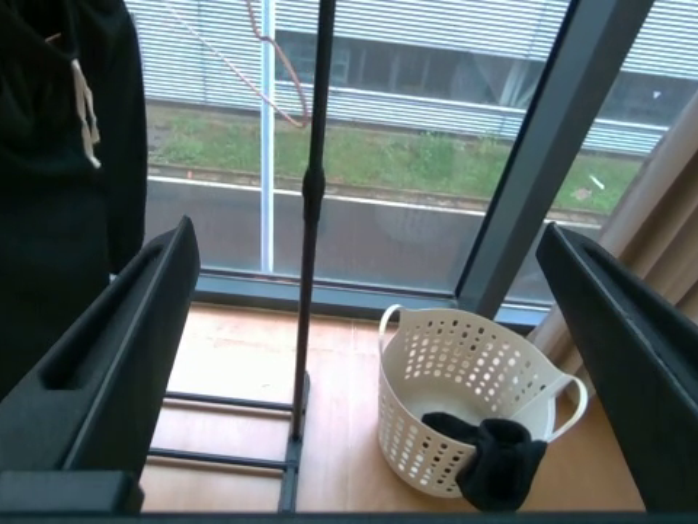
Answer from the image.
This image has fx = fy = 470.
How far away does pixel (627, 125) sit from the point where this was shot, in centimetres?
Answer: 114.6
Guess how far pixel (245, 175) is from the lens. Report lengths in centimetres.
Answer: 134.8
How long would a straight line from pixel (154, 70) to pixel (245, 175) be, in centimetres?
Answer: 35.7
